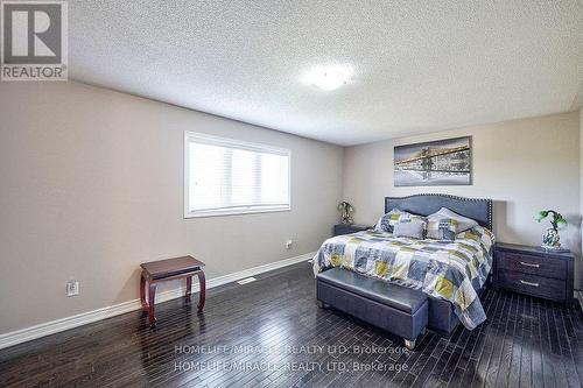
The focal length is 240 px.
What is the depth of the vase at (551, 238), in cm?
310.4
